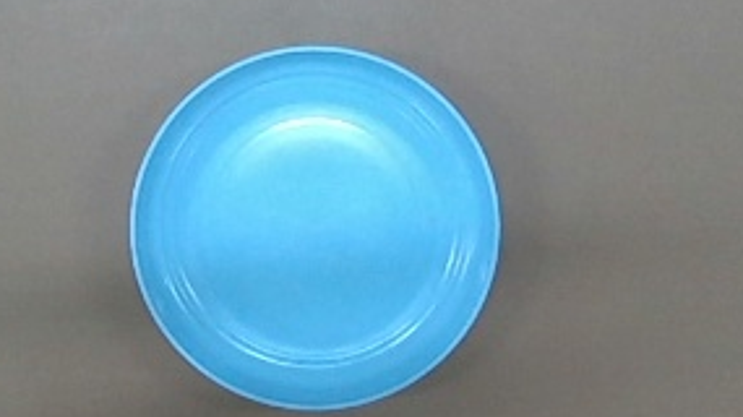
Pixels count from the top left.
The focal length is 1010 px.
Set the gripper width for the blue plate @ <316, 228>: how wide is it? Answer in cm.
20.0 centimeters
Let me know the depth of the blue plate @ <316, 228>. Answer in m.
0.562 meters
